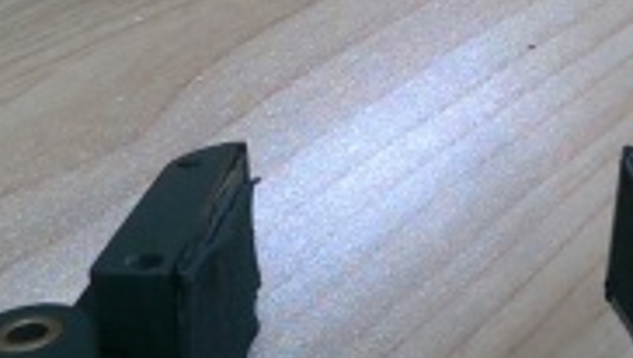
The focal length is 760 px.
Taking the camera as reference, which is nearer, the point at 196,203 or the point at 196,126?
the point at 196,203

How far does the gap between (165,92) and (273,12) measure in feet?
0.09

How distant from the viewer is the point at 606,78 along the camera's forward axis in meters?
0.15

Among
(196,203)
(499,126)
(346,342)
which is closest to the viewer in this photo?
(196,203)

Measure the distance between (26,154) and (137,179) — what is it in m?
0.02

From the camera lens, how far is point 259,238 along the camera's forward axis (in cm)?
12.2

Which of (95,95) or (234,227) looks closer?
(234,227)

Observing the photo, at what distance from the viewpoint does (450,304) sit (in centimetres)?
12.1

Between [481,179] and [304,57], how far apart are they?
3.9 cm

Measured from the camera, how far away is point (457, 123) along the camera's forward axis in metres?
0.14

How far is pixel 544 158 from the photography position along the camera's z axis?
5.34 inches

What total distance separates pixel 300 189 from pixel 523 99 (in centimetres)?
4.7

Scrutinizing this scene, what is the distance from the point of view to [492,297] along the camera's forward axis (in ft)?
0.40

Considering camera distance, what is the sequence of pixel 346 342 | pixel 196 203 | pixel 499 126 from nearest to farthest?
pixel 196 203 < pixel 346 342 < pixel 499 126

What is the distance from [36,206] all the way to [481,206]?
72 millimetres

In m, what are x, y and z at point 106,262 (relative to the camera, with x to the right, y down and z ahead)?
(-0.020, 0.008, 0.076)

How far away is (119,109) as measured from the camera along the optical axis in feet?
0.42

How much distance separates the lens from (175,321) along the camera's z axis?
7.4 cm

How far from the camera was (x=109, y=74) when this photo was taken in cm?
13.2

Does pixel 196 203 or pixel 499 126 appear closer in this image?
pixel 196 203

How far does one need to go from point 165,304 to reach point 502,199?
75 millimetres

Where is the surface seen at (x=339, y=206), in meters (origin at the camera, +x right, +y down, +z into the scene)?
(0.004, 0.005, 0.126)

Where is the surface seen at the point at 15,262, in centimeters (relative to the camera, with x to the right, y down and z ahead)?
(-4.4, 1.3, 11.6)
